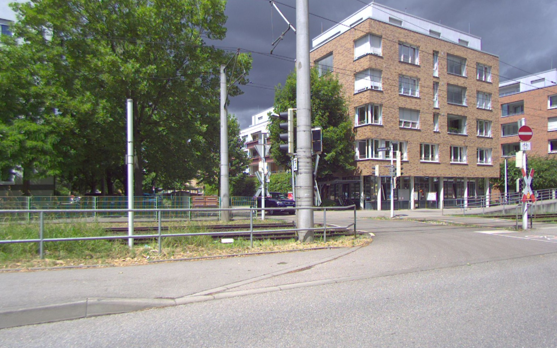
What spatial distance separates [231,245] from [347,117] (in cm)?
2395

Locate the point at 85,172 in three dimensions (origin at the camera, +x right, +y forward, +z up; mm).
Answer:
(-34308, 62241, 324)

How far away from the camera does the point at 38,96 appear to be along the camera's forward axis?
1712 cm

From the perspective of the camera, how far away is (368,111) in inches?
1167

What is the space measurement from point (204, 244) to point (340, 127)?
21.3 meters

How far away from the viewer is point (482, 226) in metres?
13.4

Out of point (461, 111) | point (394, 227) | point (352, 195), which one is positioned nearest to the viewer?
point (394, 227)

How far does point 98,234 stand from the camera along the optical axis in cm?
752

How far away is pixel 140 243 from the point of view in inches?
303

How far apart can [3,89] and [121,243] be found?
14214 millimetres

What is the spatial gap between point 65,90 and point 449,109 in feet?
106

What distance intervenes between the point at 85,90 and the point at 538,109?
5403cm

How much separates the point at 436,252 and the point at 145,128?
51.1 ft

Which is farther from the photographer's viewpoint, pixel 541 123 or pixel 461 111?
pixel 541 123

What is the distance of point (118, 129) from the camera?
19653 millimetres

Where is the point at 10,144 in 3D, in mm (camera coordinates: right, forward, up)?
(-11392, 14792, 1193)

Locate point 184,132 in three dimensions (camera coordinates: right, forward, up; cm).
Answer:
(-478, 1790, 202)

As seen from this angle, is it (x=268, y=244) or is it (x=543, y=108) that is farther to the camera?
(x=543, y=108)

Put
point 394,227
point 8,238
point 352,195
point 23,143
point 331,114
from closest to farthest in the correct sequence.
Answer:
point 8,238 < point 394,227 < point 23,143 < point 331,114 < point 352,195

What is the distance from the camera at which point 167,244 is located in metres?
7.74

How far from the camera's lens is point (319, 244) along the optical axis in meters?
8.55

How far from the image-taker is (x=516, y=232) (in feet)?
38.8

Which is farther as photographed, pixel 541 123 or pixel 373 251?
pixel 541 123
